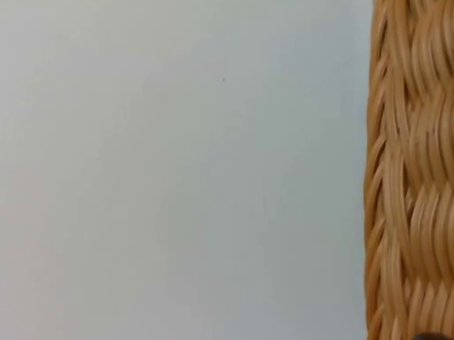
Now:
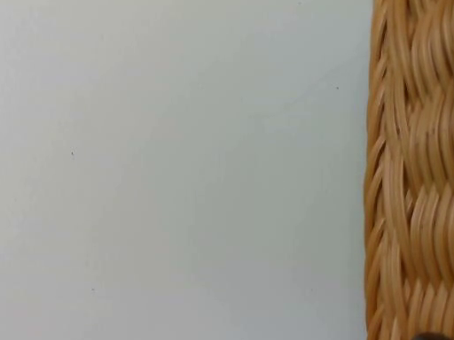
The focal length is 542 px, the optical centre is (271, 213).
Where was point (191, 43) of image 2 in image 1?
[57, 44]
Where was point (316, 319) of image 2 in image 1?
[208, 319]
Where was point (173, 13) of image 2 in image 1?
[35, 15]
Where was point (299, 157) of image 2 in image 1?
[182, 155]
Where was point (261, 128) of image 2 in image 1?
[139, 128]
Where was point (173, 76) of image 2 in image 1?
[37, 79]
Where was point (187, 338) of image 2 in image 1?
out of view
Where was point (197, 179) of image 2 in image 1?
[69, 183]
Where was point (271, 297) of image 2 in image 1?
[158, 301]
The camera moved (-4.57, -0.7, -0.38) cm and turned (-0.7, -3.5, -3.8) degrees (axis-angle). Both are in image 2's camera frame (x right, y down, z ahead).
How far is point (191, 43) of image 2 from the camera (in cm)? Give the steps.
Match in image 1: (57, 44)
Lens distortion: small
With the camera's turn undone = (57, 44) rotated by (0.7, 3.5, 3.8) degrees = (105, 28)
Shift in x = 105 - 191 = -86 px
Pixels from centre = 105 - 271 = -166 px
Depth = (focal length * move right - pixels from centre * move ahead) / shift = (542 * (-4.57) - (-166) * (-0.38)) / (-86) = (-2476.94 - 63.08) / (-86) = -2540.02 / (-86) = 29.5 cm
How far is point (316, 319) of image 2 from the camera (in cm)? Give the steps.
Match in image 1: (208, 319)
Lens distortion: small
With the camera's turn undone = (208, 319) rotated by (0.7, 3.5, 3.8) degrees = (235, 308)
Shift in x = 235 - 316 = -81 px
Pixels from centre = 235 - 271 = -36 px
Depth = (focal length * move right - pixels from centre * move ahead) / shift = (542 * (-4.57) - (-36) * (-0.38)) / (-81) = (-2476.94 - 13.68) / (-81) = -2490.62 / (-81) = 30.7 cm
